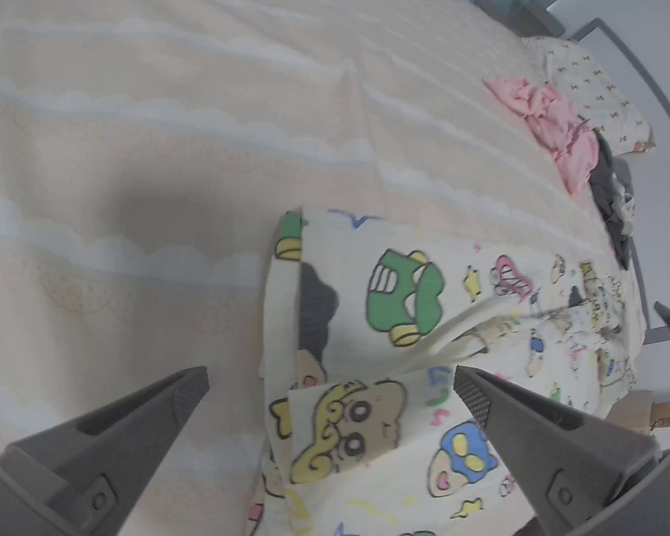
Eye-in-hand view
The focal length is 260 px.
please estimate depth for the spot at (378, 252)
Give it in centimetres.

12.3 cm

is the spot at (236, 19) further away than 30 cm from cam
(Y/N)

N

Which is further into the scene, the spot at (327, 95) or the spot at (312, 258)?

the spot at (327, 95)

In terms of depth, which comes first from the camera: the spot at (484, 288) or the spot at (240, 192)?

the spot at (240, 192)

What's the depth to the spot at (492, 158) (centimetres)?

23.9 cm

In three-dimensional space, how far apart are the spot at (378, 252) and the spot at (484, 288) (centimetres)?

9.0 cm

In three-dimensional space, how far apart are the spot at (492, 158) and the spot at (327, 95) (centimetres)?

19.5 cm

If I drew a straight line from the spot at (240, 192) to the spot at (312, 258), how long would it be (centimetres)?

4.9 cm

